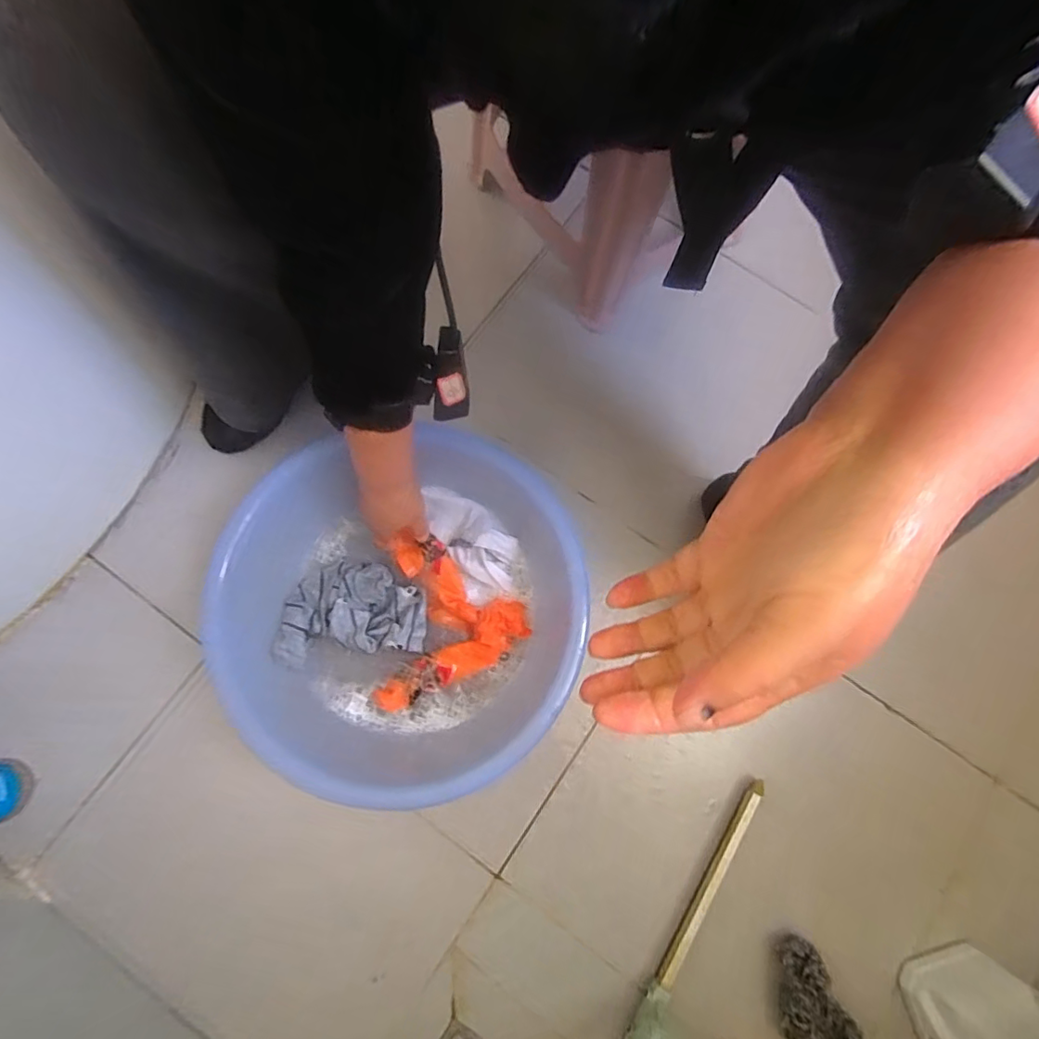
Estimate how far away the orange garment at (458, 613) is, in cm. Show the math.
Edges: (406, 536), (406, 709)
Actual size ≈ 19.3 cm
Apparent size = 709 - 536 = 173 px
Focal length ≈ 540 px
Depth = focal length · actual size / apparent size = 540 · 19.3 / 173 = 60.2 cm
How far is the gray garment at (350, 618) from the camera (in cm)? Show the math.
Edges: (280, 617), (425, 601)
Actual size ≈ 16.0 cm
Apparent size = √((425 - 280)² + (617 - 601)²) = 146 px
Depth = focal length · actual size / apparent size = 540 · 16.0 / 146 = 59.2 cm
